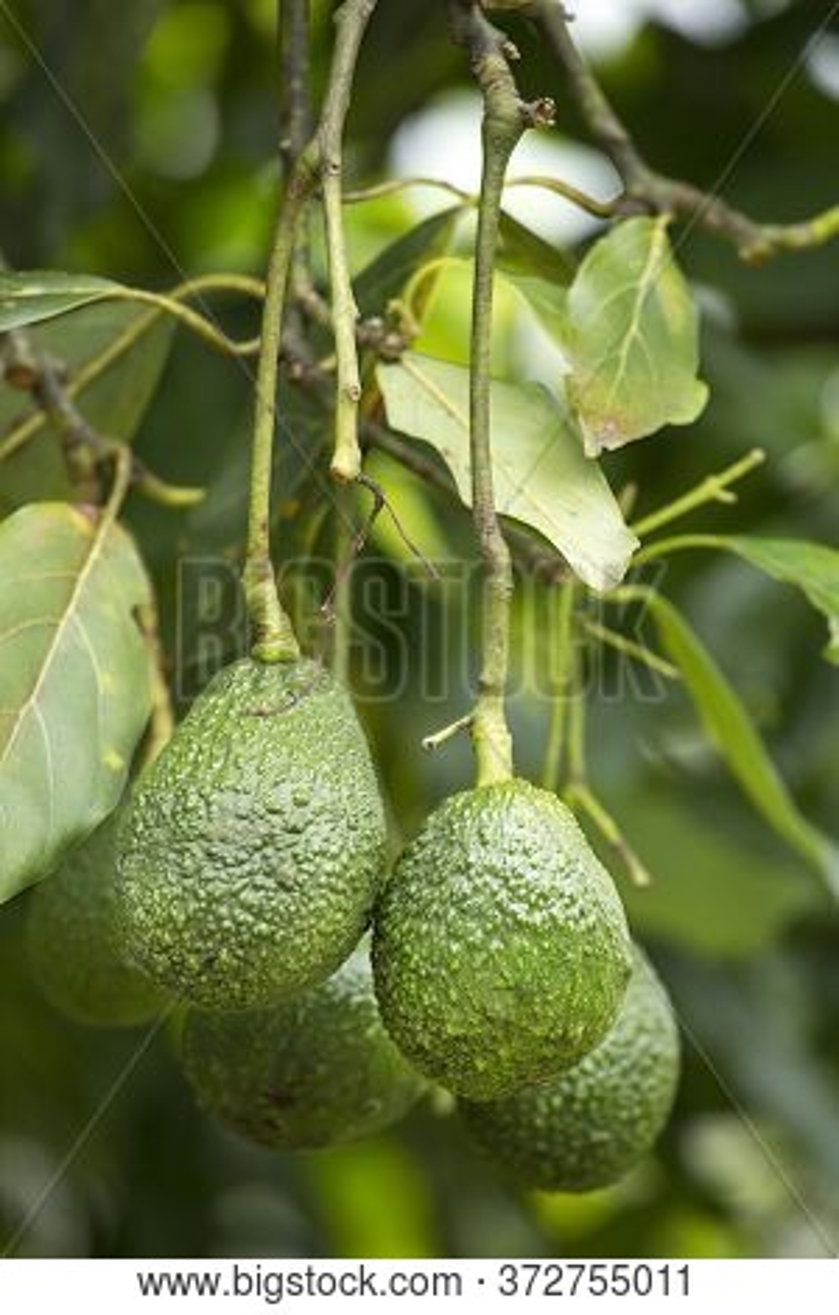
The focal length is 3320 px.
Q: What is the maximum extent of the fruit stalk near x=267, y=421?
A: Around 140 millimetres, longest side.
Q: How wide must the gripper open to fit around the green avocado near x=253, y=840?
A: My estimate is 69 millimetres.
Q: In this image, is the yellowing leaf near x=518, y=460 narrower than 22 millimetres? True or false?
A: False
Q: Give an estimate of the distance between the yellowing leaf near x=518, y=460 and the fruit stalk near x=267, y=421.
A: Looks like 95 millimetres.
